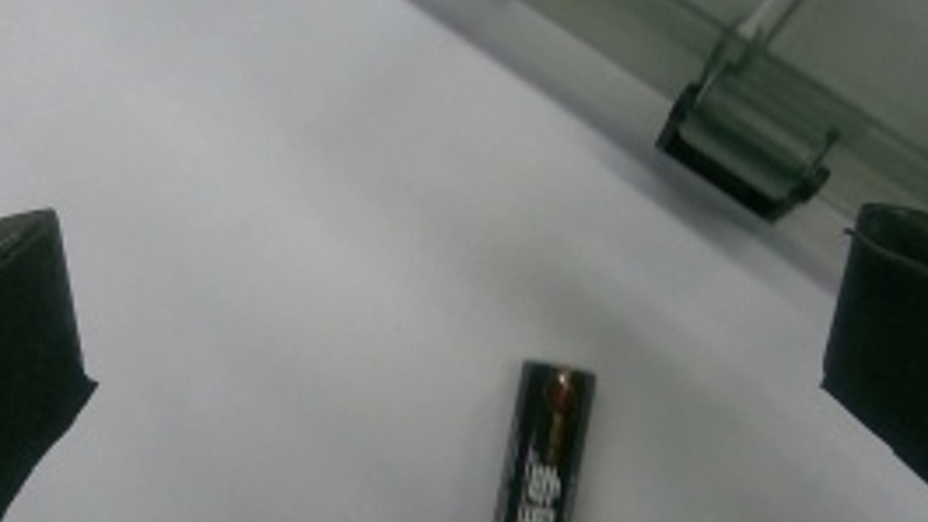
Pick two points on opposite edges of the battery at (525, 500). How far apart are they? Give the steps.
Actual size ≈ 1.3 cm
Opposite edges: (498, 496), (571, 508)
Size in the image = √((571 - 498)² + (508 - 496)²) = 74 px
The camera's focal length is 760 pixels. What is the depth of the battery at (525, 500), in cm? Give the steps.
Depth = focal length · actual size / size in the image = 760 · 1.3 / 74 = 13.4 cm
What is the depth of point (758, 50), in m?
0.107
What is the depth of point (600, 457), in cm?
14.4
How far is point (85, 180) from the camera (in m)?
0.173
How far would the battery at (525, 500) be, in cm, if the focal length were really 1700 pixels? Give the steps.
Depth = focal length · actual size / size in the image = 1700 · 1.3 / 74 = 29.9 cm
